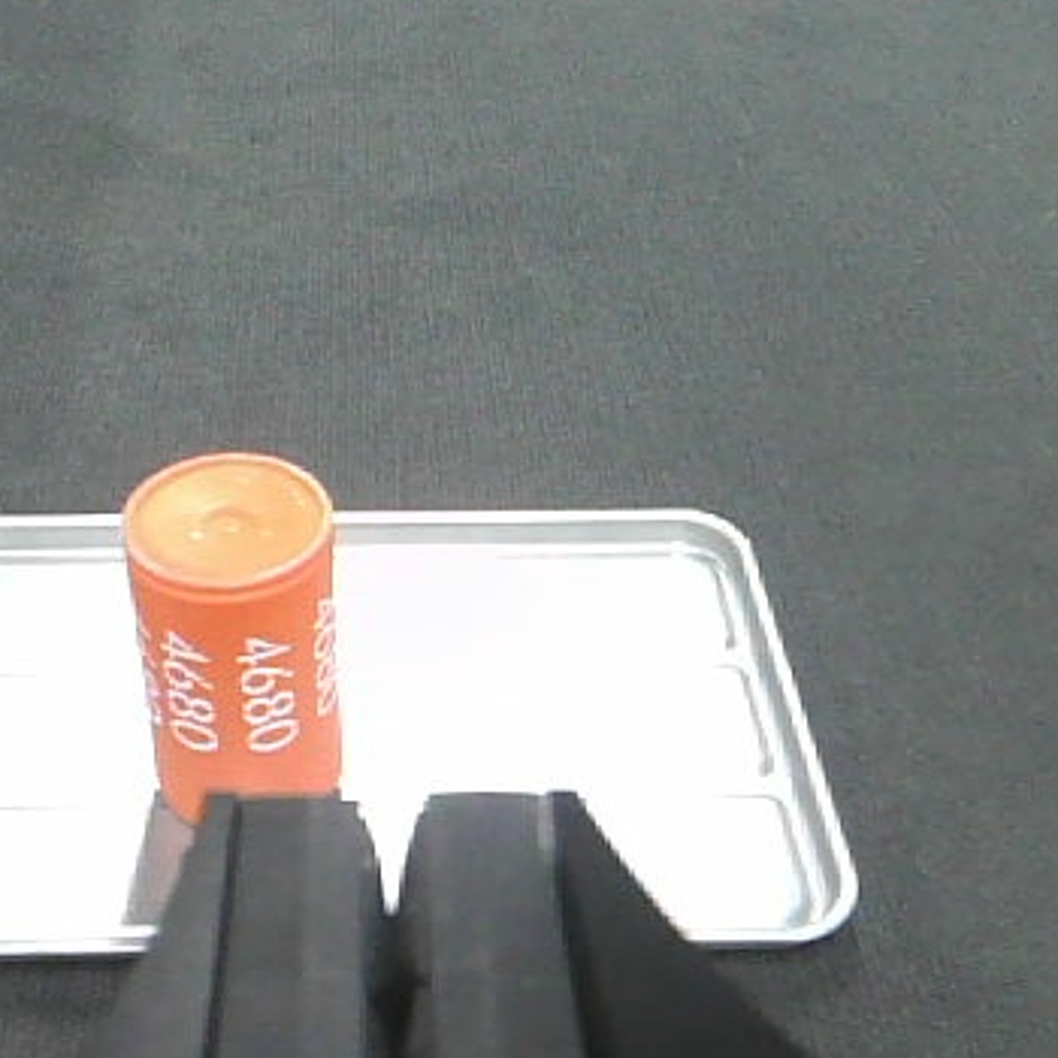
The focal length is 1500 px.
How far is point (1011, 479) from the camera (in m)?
0.455
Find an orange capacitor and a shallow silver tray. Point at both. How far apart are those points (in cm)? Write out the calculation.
Orange capacitor: at (231, 533), depth ≈ 31.5 cm
Shallow silver tray: at (593, 654), depth ≈ 39.7 cm
Difference in the image plane ≈ 9.5 cm
Depth difference = 39.7 - 31.5 = 8.2 cm
Distance = √(difference in the image plane² + depth difference²) = √(9.5² + 8.2²) = 12.5 cm
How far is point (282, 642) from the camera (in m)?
0.314
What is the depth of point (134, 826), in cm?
35.2
